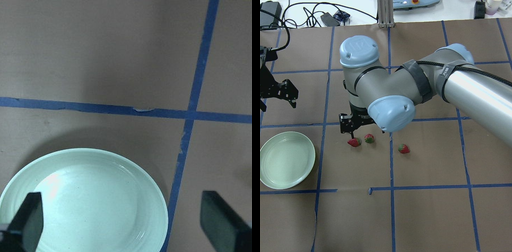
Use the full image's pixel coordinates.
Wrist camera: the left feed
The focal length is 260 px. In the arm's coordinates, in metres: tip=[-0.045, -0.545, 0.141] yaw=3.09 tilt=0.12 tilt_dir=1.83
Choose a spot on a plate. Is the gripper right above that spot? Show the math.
Plate: pixel (86, 210)
Going straight down, the gripper lands at: (110, 130)
Gap right in the image ≈ -0.030 m
Gap up in the image ≈ -0.099 m
Image right, in the arm's axes = (cos(yaw), sin(yaw)) = (cos(3.09), sin(3.09)) = (-0.999, 0.052)
Image up, in the arm's axes = (-sin(yaw), cos(yaw)) = (-0.052, -0.999)
Move = gap right × image right + gap up × image up = -0.030 × (-0.999, 0.052) + (-0.099) × (-0.052, -0.999) = (0.035, 0.097) m
Target = tip + move = (-0.045, -0.545) + (0.035, 0.097) = (-0.010, -0.448) m
Distance to move = √(0.035² + 0.097²) = 0.103 m
Lined up (within 0.02 m)? 0.103 ≥ 0.02, so no
